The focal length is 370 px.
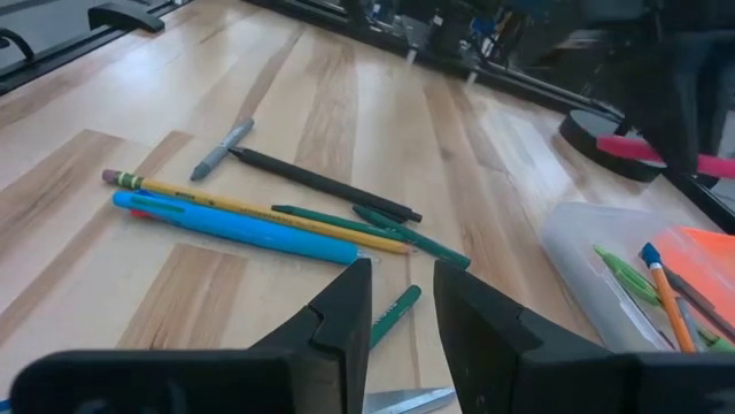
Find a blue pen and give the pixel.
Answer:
(230, 224)

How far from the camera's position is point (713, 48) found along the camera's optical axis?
0.208 m

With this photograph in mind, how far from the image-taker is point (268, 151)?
0.284 metres

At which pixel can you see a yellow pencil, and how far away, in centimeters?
(248, 207), 22.3 centimeters

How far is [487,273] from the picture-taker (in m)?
0.260

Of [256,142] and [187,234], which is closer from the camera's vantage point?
[187,234]

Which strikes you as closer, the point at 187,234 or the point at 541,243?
the point at 187,234

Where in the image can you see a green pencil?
(394, 315)

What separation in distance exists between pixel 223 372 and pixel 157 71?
358 millimetres

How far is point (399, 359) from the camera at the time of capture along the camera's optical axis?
0.612 ft

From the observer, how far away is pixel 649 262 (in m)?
0.303

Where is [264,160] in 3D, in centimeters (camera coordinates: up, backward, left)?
(3.5, -26.4, 7.3)

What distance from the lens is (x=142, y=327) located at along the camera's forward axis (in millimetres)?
158

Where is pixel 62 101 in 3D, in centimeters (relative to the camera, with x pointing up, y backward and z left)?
(7.3, -25.1, 20.7)

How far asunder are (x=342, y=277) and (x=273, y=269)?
0.121 meters

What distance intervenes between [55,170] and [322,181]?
15.4cm

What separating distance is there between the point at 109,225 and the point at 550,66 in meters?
0.264

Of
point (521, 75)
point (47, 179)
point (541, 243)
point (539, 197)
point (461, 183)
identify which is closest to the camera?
point (47, 179)

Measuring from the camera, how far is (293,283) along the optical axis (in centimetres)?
20.0

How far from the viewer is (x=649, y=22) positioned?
0.202 meters
